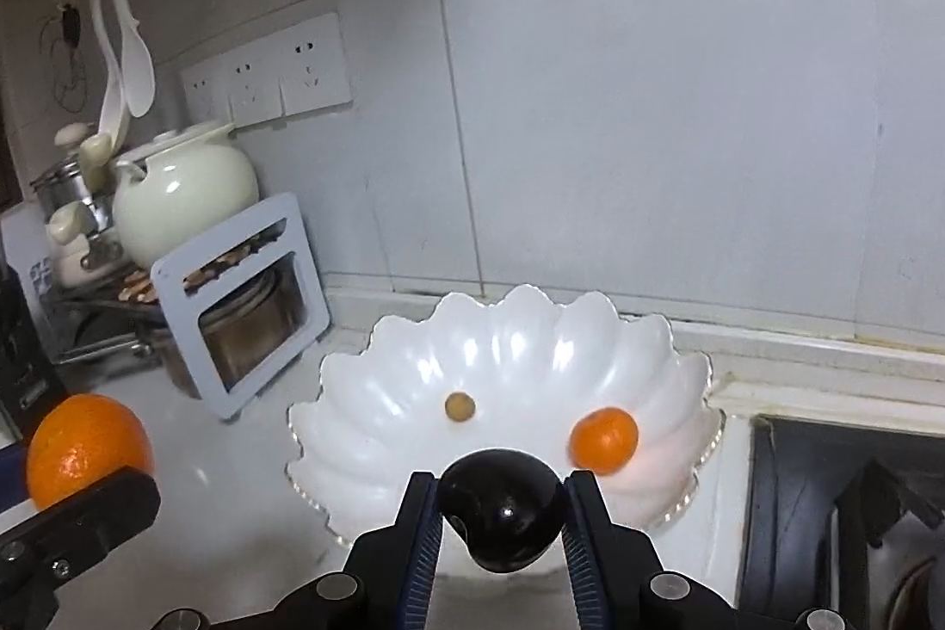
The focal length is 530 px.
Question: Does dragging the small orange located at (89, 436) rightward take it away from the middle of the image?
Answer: No

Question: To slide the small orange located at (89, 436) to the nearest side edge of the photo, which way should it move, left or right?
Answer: Left

